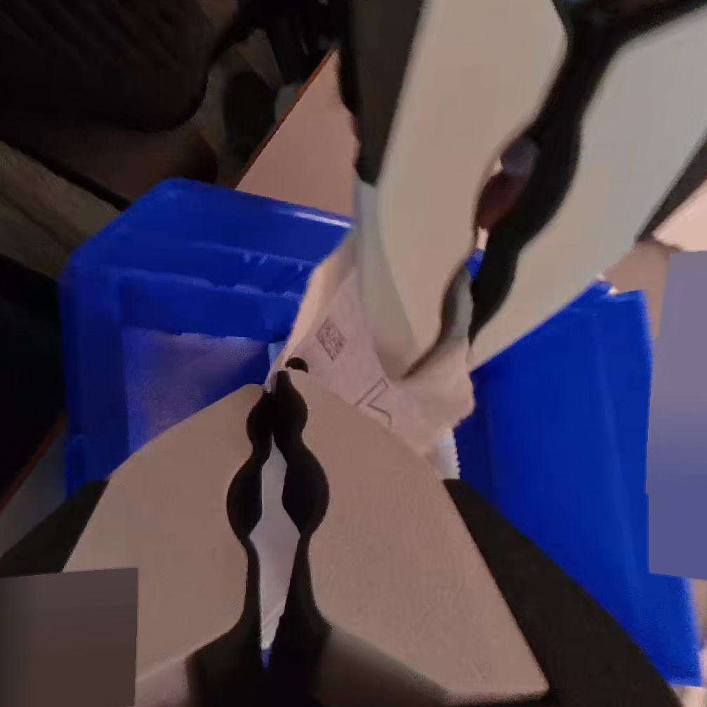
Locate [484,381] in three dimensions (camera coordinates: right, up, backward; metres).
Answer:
(0.085, -0.024, -0.400)

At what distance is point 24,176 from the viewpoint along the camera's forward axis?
3.017 ft

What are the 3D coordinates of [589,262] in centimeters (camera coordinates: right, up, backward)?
(5.0, 1.8, -13.7)

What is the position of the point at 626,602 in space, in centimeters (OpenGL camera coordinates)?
(15.0, -14.3, -32.3)

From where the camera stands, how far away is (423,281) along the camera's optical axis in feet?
0.430

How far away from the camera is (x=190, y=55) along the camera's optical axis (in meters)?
0.350

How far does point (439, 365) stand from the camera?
0.480 ft

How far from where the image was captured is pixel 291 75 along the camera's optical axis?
113.9 centimetres

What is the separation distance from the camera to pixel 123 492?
0.085 metres

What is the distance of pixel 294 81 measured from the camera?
1146 millimetres

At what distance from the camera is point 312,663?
6.6cm

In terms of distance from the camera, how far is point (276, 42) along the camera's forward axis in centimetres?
109.7
